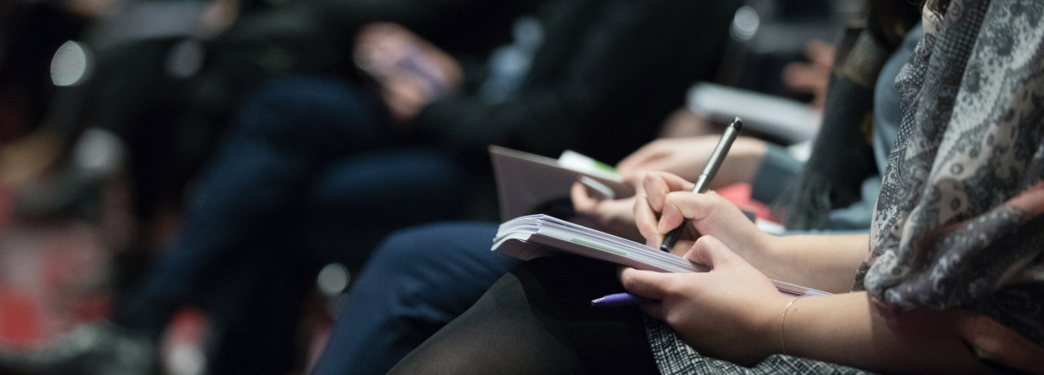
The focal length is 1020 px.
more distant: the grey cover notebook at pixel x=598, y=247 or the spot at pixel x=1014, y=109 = The grey cover notebook at pixel x=598, y=247
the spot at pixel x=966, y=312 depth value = 69.7 centimeters
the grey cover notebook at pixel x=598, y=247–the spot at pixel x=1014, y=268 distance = 28.8 centimeters
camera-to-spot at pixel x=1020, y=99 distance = 66.4 centimeters
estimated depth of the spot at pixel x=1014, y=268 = 67.7 centimeters
